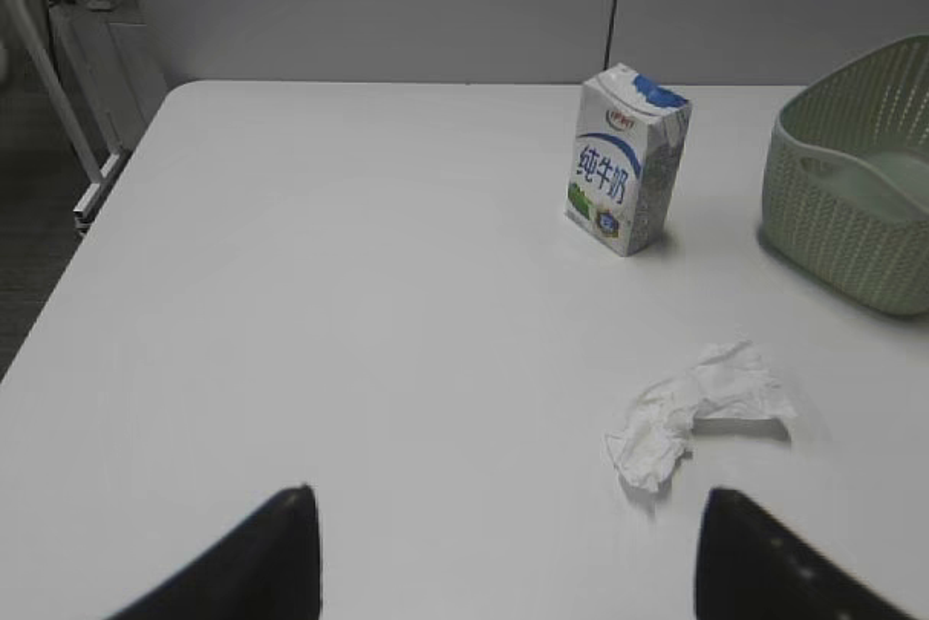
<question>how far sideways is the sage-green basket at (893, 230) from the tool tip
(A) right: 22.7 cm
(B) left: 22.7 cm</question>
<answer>(A)</answer>
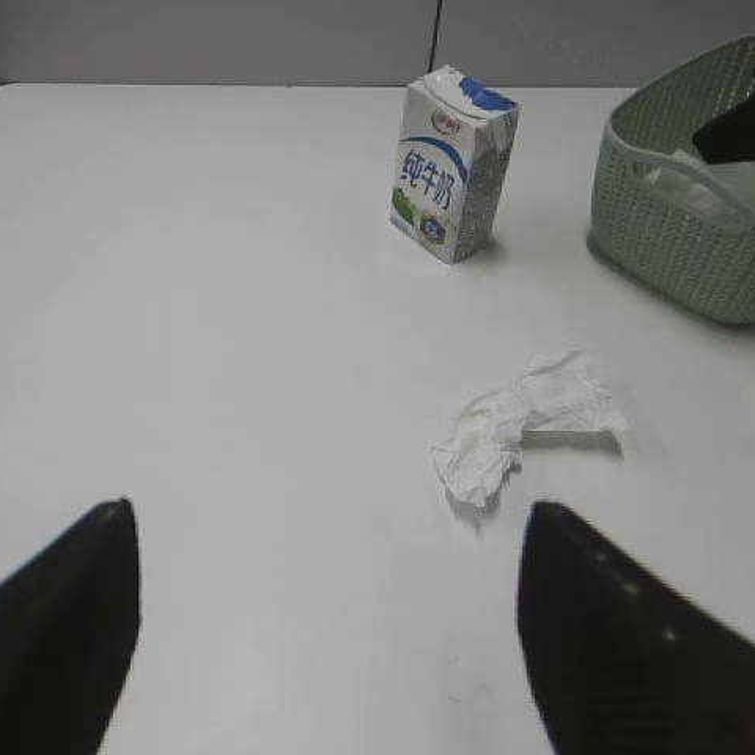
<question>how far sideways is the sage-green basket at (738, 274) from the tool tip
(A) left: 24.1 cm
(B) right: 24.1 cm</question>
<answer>(B)</answer>
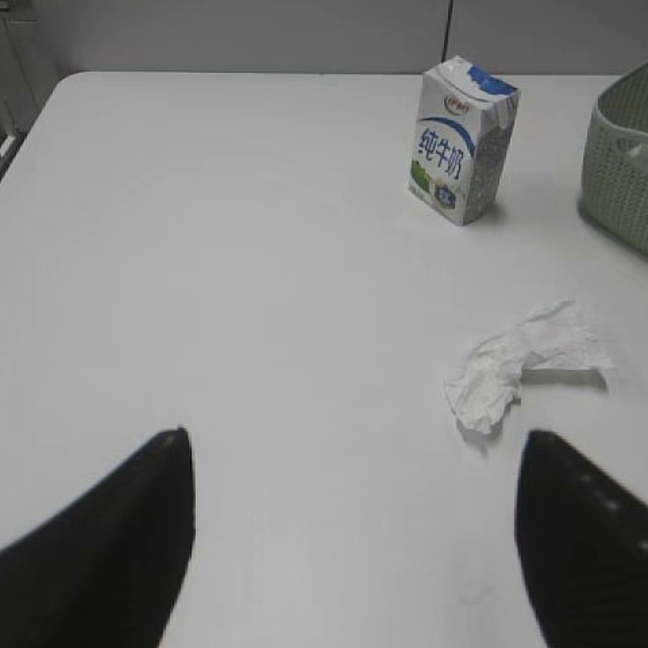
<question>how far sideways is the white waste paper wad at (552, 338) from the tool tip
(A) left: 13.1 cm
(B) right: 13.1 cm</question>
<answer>(B)</answer>
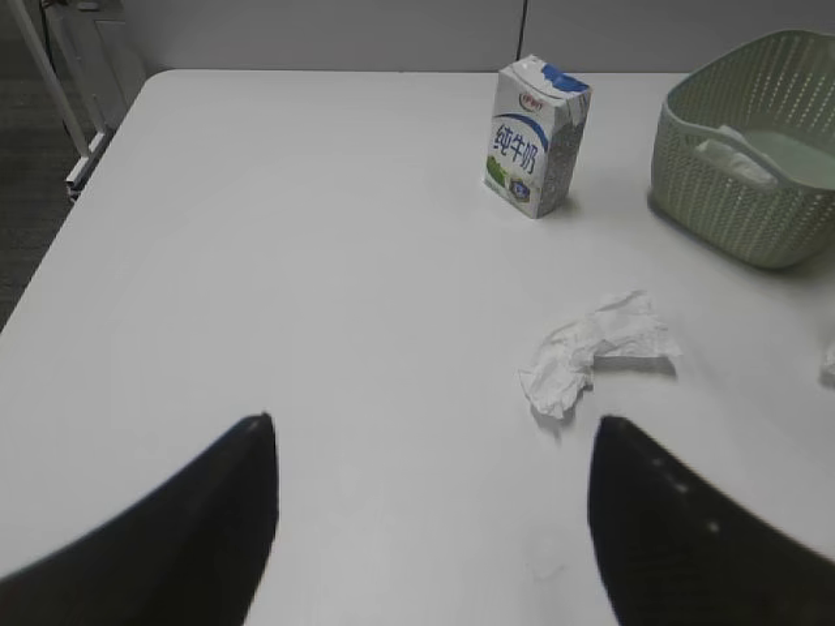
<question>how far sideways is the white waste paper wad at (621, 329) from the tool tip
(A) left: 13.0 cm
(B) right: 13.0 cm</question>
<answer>(B)</answer>
